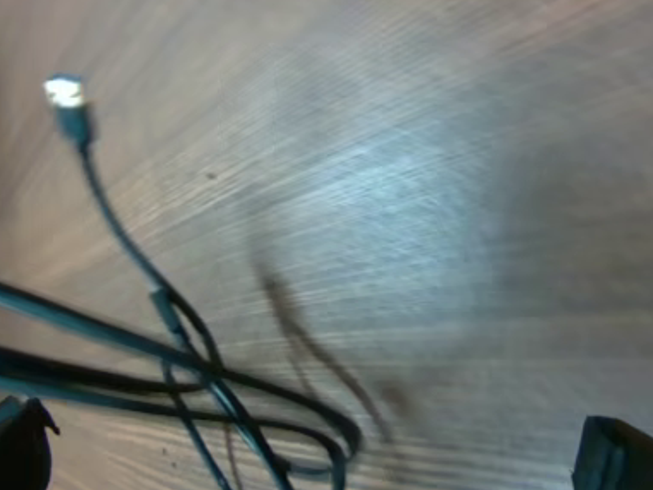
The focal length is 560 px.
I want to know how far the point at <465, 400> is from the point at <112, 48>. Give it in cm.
36.0
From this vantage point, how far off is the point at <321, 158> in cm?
25.0
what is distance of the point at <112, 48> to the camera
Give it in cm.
41.1
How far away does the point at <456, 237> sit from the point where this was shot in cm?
20.0
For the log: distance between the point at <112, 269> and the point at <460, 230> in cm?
32.3
